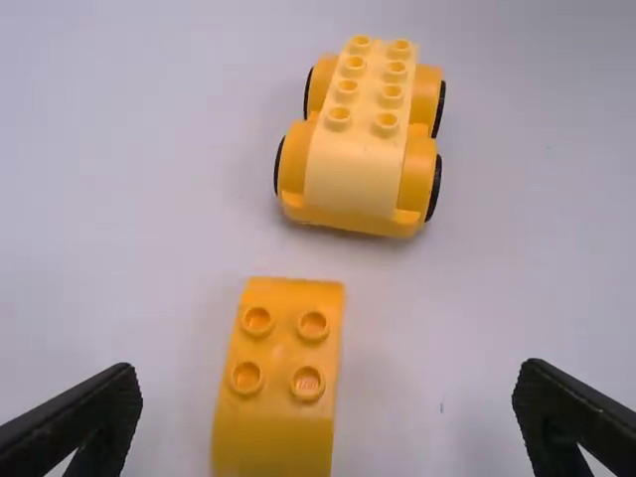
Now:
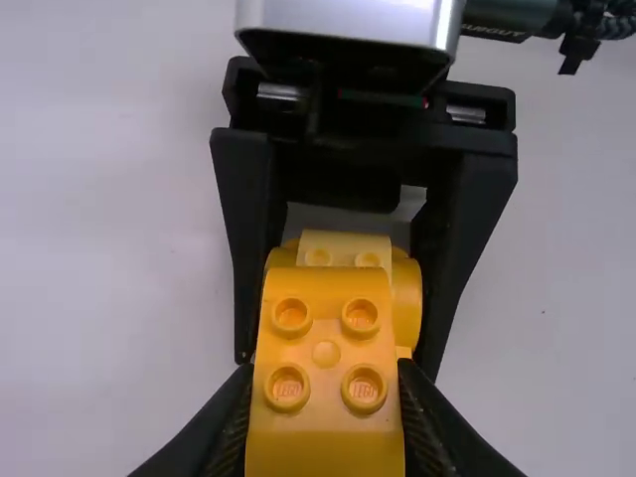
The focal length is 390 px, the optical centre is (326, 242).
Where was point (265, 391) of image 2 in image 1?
moved
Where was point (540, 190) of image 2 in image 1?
[573, 74]
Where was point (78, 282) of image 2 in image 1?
[171, 88]
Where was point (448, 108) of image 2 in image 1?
out of view
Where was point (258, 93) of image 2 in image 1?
out of view
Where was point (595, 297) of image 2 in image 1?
[604, 151]
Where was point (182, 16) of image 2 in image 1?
out of view
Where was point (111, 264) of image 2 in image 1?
[198, 80]
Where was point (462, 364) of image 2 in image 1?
[471, 174]
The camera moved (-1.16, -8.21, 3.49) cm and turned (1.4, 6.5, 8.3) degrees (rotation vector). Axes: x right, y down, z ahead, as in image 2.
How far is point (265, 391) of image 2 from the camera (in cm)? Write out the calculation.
In image 1: it moved, so can't triangulate
Depth ≈ 8.2 cm
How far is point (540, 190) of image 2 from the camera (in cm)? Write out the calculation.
In image 1: (573, 74)
Lens distortion: small
Corrected for the turn = (573, 74) rotated by (-1.4, -6.5, -8.3) degrees = (489, 66)
Shift in y = 66 - 190 = -124 px
Pixels from centre = 66 - 242 = -176 px
Depth = (focal length * move down - pixels from centre * move ahead) / shift = (390 * (-8.21) - (-176) * 3.49) / (-124) = (-3201.9 - (-614.24)) / (-124) = -2587.66 / (-124) = 20.9 cm
